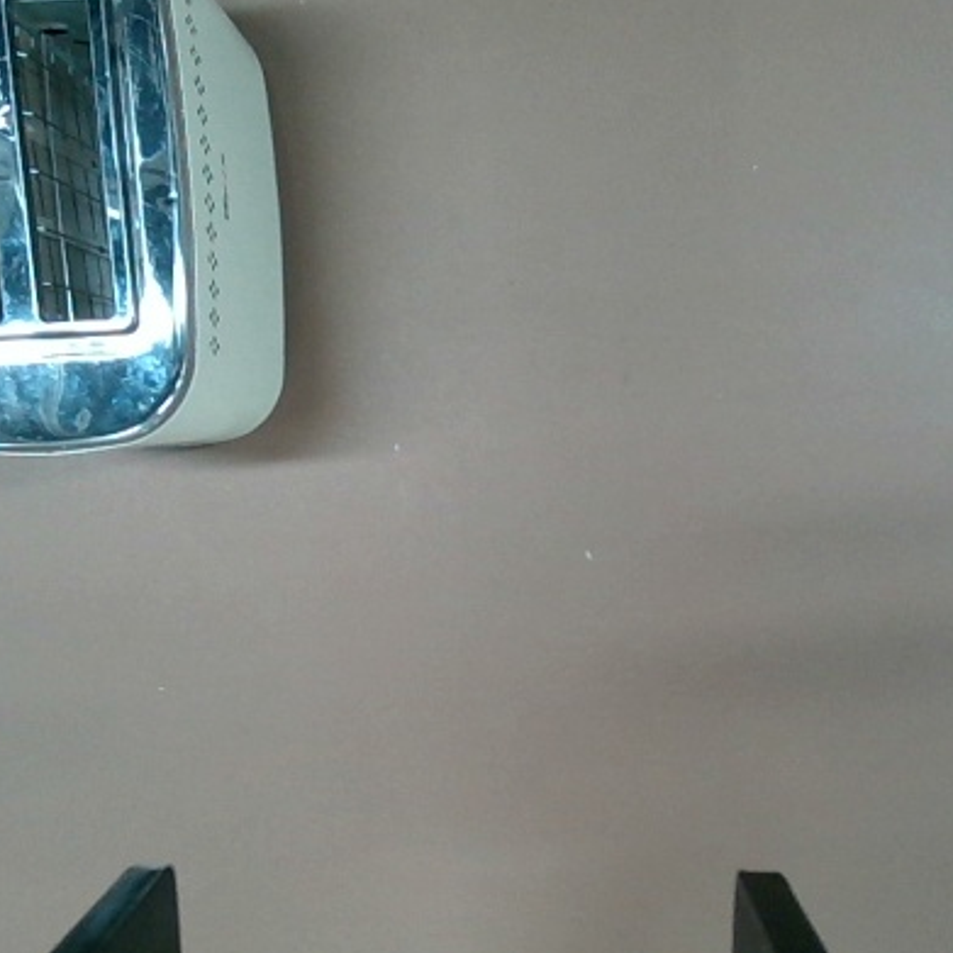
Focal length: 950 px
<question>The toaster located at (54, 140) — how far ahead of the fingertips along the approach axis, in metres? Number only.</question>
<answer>0.295</answer>
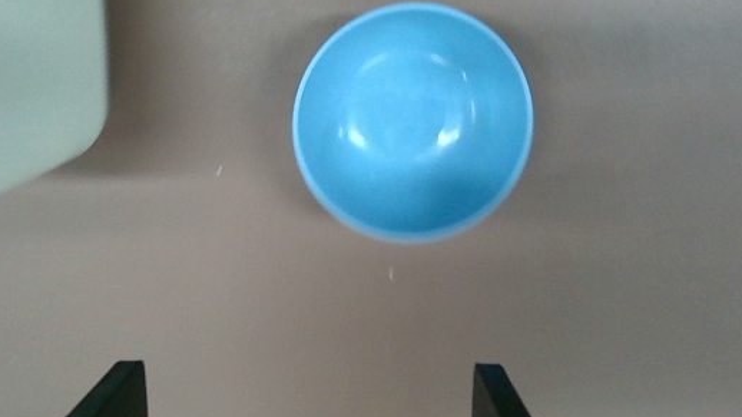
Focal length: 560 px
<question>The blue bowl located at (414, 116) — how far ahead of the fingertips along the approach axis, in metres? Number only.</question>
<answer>0.195</answer>
